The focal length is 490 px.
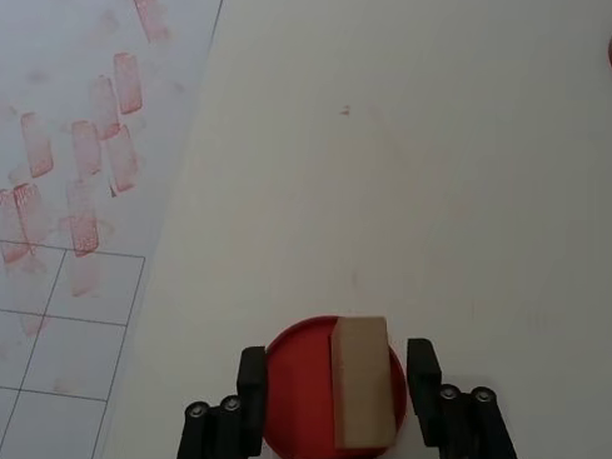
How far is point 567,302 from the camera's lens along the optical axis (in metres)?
0.222

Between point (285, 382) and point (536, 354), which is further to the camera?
point (536, 354)

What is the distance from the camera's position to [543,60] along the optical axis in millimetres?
274

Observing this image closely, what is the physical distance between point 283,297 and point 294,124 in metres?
0.095

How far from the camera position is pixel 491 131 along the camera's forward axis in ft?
0.850

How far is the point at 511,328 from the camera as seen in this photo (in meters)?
0.219

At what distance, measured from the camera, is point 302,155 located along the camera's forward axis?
0.849 ft

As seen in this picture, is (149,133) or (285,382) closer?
(285,382)

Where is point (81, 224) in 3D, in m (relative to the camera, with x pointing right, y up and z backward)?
(-0.111, 0.002, -0.248)

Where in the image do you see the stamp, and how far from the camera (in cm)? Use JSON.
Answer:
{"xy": [362, 380], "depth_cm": 16.9}

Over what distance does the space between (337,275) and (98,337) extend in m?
0.113

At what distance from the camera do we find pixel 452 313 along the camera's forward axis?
0.223 metres

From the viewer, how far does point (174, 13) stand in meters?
0.295

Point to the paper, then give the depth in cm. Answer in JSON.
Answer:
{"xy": [51, 185], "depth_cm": 25.6}

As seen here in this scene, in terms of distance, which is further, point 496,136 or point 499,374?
point 496,136

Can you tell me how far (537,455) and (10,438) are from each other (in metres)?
0.220

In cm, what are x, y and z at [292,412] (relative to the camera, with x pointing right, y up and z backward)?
(-0.5, -7.0, -18.6)

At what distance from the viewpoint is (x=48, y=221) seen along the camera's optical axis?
24.9cm

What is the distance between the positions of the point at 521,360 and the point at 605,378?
1.43 inches
